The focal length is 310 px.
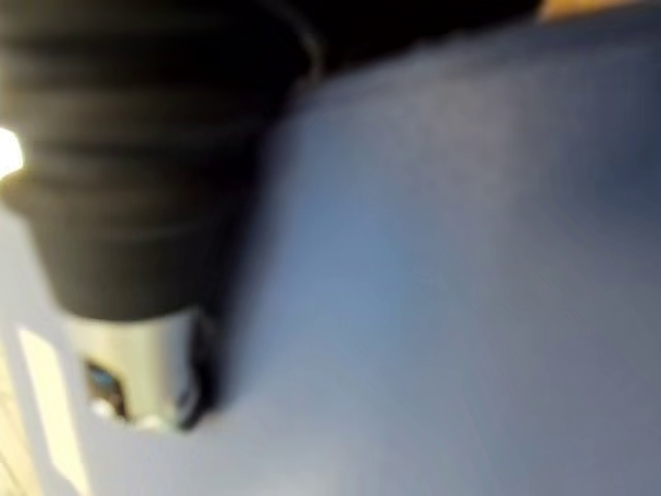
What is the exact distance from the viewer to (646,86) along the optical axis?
4.14 inches

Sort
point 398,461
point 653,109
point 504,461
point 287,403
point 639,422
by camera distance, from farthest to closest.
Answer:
1. point 287,403
2. point 398,461
3. point 504,461
4. point 639,422
5. point 653,109

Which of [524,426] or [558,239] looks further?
[524,426]

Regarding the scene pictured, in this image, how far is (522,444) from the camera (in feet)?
0.503

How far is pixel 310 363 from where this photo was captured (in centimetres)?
19.9

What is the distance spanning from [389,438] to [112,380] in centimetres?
18.1

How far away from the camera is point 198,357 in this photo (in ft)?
0.754

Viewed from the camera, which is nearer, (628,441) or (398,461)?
(628,441)

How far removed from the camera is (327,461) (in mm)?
211

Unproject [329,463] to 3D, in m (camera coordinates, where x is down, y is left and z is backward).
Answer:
(0.138, -0.005, -0.210)

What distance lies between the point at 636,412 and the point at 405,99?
0.552 feet

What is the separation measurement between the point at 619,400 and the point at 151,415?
26.7cm

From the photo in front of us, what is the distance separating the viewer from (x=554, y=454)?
14.8 centimetres

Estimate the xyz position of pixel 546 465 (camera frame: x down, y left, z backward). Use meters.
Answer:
(0.101, -0.110, -0.150)

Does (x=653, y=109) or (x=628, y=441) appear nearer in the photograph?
(x=653, y=109)

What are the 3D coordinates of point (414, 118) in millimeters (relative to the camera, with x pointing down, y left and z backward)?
(-64, -42, -141)

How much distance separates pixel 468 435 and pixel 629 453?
67mm

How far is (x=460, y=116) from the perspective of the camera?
133mm

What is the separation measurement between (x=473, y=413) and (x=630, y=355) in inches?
2.83

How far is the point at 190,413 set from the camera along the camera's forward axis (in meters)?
0.234

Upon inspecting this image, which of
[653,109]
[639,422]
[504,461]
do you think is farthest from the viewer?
[504,461]

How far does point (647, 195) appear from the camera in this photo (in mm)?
112

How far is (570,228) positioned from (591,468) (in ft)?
0.375
